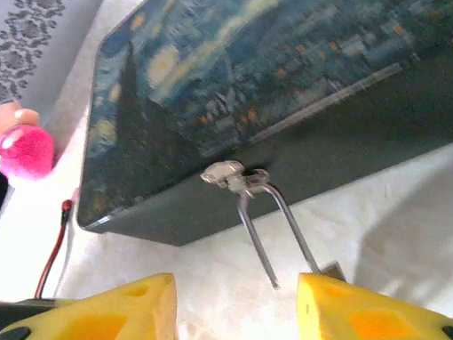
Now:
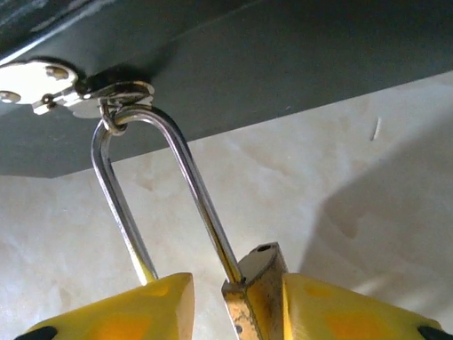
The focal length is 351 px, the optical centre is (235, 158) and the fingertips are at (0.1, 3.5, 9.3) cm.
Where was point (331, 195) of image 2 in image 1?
[367, 232]
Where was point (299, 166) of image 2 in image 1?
[346, 218]
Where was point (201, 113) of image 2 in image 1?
[289, 189]
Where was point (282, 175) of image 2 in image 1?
[336, 225]
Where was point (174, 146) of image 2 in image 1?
[280, 205]
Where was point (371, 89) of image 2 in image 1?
[381, 169]
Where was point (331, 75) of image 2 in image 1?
[355, 162]
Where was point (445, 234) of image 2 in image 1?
[435, 245]
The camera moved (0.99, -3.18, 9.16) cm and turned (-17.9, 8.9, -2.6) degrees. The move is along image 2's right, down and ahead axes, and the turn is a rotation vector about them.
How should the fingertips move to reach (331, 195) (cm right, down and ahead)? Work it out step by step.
Match in image 1: (367, 232)
Lens distortion: small
Without the rotation = (367, 232) rotated by (17.9, -8.9, 2.6) degrees = (305, 125)
Parallax in y = 125 - 195 = -70 px
Pixels from centre = 125 - 158 = -33 px
Depth = (focal length · move down - pixels from centre · move ahead) / parallax = (351 · (-3.18) - (-33) · 9.16) / (-70) = (-1116.18 - (-302.28)) / (-70) = -813.9 / (-70) = 11.6 cm
Right of the camera = (x - centre x) · depth / focal length = (331 - 235) · 11.6 / 351 = 3.2 cm
Down from the camera = (y - centre y) · depth / focal length = (195 - 158) · 11.6 / 351 = 1.2 cm
Offset = (right, down, depth) - fingertips = (3.2, 1.2, 11.6) - (0.1, 3.5, 9.3) = (3.1, -2.3, 2.3) cm
If I closed now, would that point be between the fingertips? no
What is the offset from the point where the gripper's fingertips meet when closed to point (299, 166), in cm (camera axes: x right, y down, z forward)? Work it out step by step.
Match in image 1: (346, 218)
Lens distortion: small
Without the rotation = (346, 218) rotated by (17.9, -8.9, 2.6) degrees = (287, 111)
Parallax in y = 111 - 166 = -55 px
Pixels from centre = 111 - 158 = -47 px
Depth = (focal length · move down - pixels from centre · move ahead) / parallax = (351 · (-3.18) - (-47) · 9.16) / (-55) = (-1116.18 - (-430.52)) / (-55) = -685.66 / (-55) = 12.5 cm
Right of the camera = (x - centre x) · depth / focal length = (299 - 235) · 12.5 / 351 = 2.3 cm
Down from the camera = (y - centre y) · depth / focal length = (166 - 158) · 12.5 / 351 = 0.3 cm
Offset = (right, down, depth) - fingertips = (2.3, 0.3, 12.5) - (0.1, 3.5, 9.3) = (2.2, -3.2, 3.2) cm
If I closed now, would that point be between the fingertips? no
